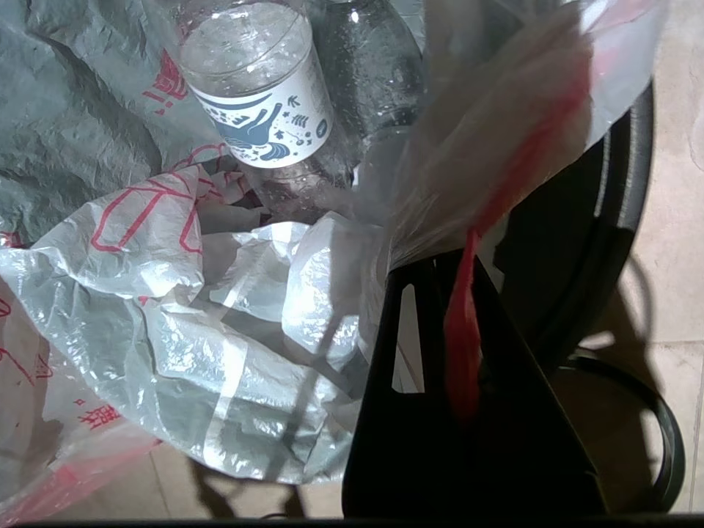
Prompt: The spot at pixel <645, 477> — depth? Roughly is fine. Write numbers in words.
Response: Four hundred sixty millimetres.

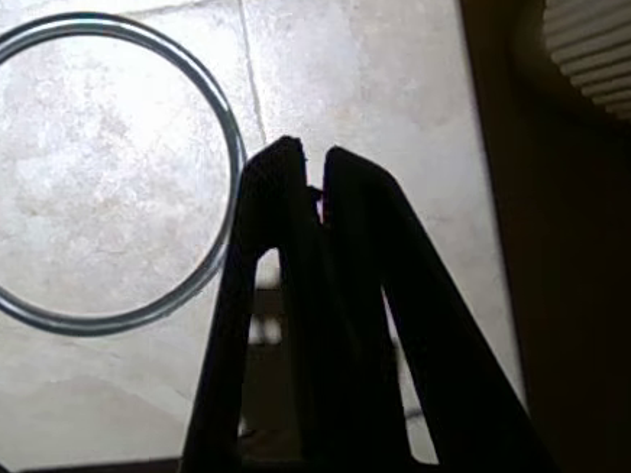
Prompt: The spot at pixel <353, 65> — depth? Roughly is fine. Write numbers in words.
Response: Seven hundred sixty-seven millimetres.

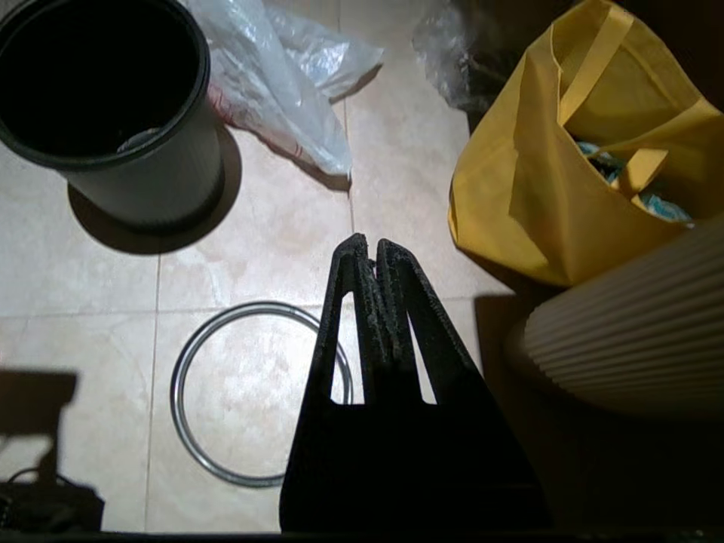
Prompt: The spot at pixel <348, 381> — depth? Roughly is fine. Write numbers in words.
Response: Seven hundred six millimetres.

